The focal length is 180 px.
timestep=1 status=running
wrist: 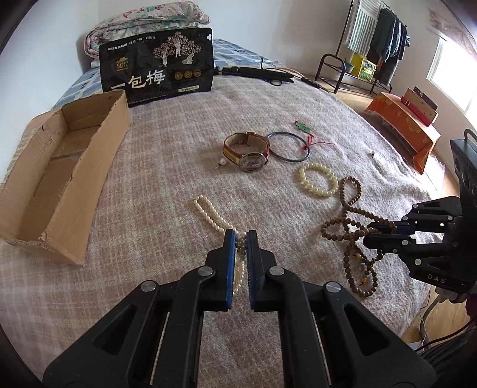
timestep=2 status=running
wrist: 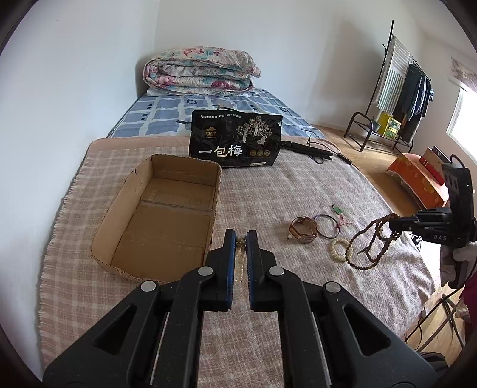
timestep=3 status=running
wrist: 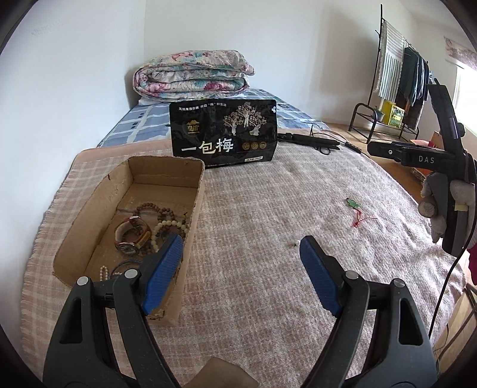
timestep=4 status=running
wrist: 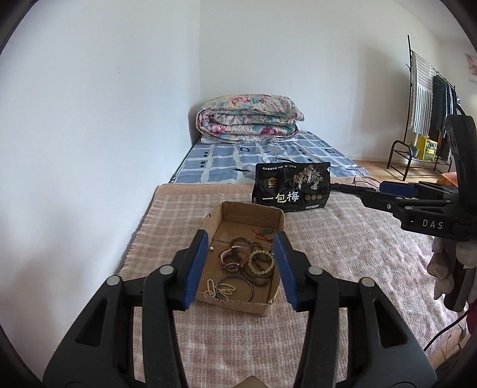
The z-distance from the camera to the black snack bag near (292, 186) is 51.5 centimetres.
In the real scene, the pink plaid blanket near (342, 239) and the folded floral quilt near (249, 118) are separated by 99.6 centimetres, point to point.
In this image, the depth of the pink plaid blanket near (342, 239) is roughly 42.3 centimetres.
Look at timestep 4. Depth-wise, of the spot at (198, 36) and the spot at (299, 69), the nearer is the spot at (198, 36).
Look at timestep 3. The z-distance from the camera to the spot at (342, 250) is 25.2 centimetres.
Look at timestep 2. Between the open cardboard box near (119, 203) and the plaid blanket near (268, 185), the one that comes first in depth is the open cardboard box.
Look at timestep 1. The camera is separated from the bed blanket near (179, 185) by 20.0 centimetres.
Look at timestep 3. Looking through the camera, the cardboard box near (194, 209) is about 23.7 centimetres away.
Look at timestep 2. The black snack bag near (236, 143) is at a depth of 45.4 centimetres.
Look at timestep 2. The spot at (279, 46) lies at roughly 129.4 centimetres from the camera.
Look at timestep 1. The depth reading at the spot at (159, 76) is 29.5 centimetres.
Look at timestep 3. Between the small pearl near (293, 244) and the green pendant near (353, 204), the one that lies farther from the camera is the green pendant.
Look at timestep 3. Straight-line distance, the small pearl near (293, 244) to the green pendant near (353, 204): 18.6 centimetres.
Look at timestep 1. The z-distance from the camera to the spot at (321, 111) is 37.7 centimetres.
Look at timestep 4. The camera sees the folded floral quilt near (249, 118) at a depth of 118.3 centimetres.
